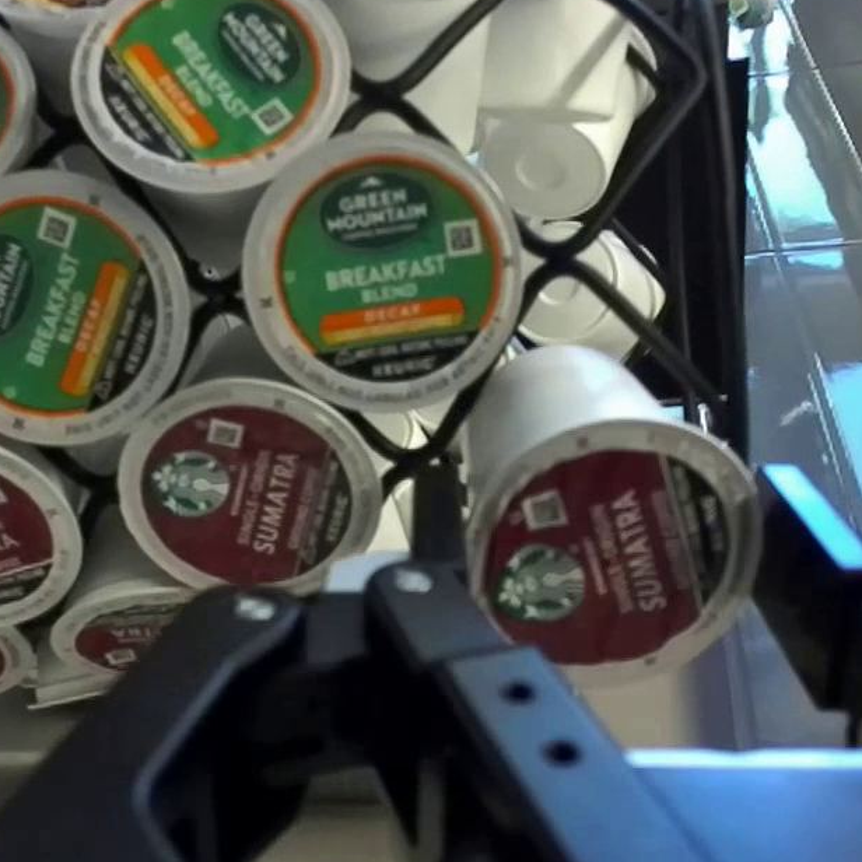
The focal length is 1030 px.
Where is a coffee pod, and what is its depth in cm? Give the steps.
Location: (610, 529)
Edge pixels: (465, 425), (727, 627)
Span in the image = √((727 − 465)² + (627 − 425)²) = 331 px
Real span ≈ 5.5 cm
Depth = focal length × real span / span in the image = 1030 × 5.5 / 331 = 17.1 cm
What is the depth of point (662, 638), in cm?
17.0
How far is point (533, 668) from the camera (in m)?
0.100
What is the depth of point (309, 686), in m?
0.115
